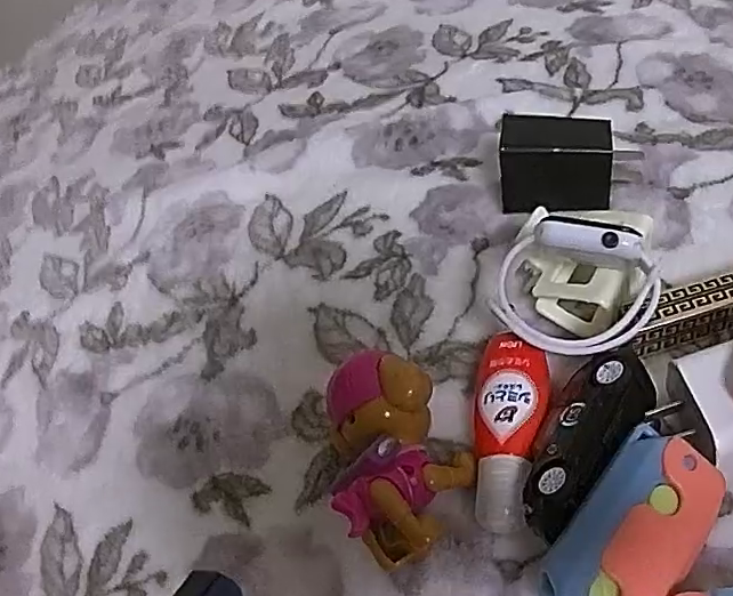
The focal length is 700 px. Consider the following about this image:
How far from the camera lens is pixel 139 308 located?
1.177ft

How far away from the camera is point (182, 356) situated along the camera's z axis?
32.7 cm

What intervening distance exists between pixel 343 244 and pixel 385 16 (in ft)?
0.801

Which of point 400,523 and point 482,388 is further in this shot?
point 482,388

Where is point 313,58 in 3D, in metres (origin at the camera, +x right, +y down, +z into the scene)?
(-0.044, -0.170, 0.484)

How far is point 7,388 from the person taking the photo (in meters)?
0.354

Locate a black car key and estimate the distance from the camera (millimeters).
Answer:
(586,441), 212 millimeters

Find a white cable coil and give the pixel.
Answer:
(580,287)

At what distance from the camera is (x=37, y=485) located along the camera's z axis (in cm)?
30.5

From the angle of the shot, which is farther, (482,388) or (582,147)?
(582,147)

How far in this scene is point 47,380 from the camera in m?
0.347

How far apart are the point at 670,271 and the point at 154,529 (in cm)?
24.5

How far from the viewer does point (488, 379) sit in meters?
0.252

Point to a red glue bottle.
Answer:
(508,420)

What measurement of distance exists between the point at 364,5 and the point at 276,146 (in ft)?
0.647

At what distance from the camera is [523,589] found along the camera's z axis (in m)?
0.215

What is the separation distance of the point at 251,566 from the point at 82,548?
8.7 cm

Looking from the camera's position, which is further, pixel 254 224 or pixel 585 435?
pixel 254 224

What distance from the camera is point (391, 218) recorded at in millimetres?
348

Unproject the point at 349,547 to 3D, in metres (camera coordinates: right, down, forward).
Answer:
(-0.008, 0.089, 0.243)

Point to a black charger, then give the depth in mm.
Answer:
(555, 159), 298 mm
